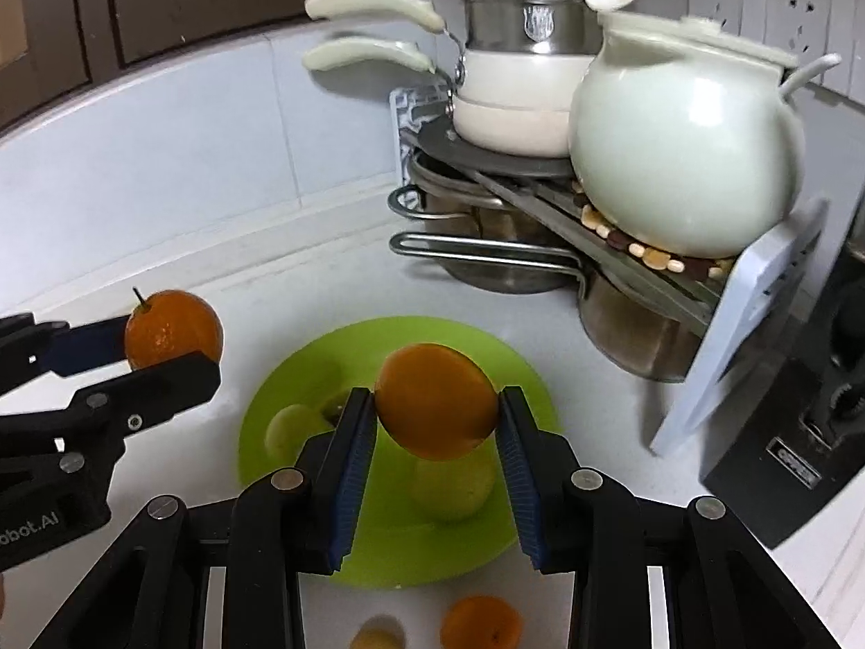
When the lime green plate seen at [400, 546] is the comparison point, does the smooth round orange seen at [434, 399] sit farther from the camera or closer to it?
closer
Vertical direction only, in the image: which way is the smooth round orange seen at [434, 399] from the lime green plate seen at [400, 546], up or down?
up
Based on the image, is the smooth round orange seen at [434, 399] more than 6 cm across? True or false?
false
